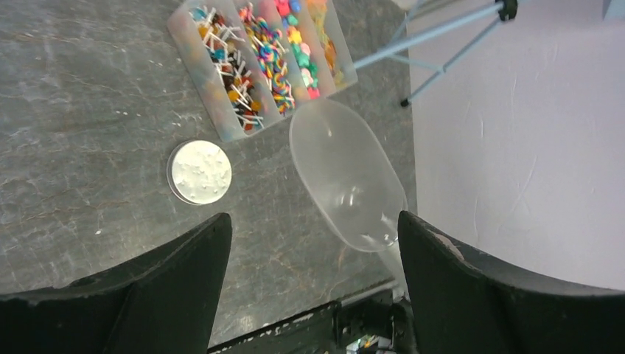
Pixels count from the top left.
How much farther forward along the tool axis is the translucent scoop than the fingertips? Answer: The translucent scoop lies ahead of the gripper tips, along the gripper axis, by 4.9 centimetres.
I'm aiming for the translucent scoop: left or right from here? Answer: The lateral correction needed for the translucent scoop is to the right.
